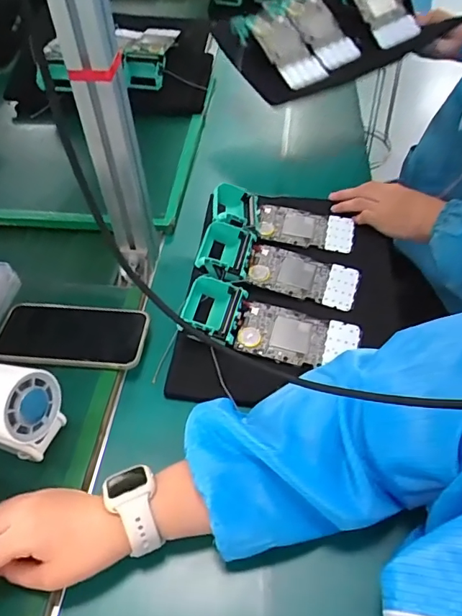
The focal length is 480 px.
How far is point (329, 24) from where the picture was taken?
30.43 inches

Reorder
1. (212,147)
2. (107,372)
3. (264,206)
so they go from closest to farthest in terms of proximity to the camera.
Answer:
(107,372) → (264,206) → (212,147)

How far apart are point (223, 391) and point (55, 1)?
38.1 centimetres

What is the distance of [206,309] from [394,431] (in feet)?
0.91

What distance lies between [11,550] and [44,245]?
0.47m

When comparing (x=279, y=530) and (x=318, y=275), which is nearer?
(x=279, y=530)

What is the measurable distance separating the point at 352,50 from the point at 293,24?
10.1 centimetres

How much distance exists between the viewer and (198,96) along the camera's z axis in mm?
895

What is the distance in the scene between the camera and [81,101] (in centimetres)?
47.1

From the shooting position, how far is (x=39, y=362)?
513mm

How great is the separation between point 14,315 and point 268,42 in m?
0.53

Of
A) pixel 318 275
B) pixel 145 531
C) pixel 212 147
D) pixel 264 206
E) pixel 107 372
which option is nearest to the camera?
pixel 145 531

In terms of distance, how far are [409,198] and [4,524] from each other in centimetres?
56.3

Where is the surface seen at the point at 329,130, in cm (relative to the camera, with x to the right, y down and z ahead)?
(17.2, -31.0, 84.8)

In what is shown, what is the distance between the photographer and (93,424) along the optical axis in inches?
19.20

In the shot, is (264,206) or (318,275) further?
(264,206)

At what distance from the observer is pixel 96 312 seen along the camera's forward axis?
0.56 metres

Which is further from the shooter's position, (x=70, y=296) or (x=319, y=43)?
(x=319, y=43)

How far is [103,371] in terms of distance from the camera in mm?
515

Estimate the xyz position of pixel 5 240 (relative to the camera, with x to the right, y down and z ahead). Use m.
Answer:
(-0.333, -0.099, 0.715)

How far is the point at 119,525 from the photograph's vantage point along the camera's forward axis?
1.244 ft

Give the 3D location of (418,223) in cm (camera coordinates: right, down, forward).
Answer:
(24.2, -10.9, 62.5)

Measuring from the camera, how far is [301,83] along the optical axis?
714 millimetres
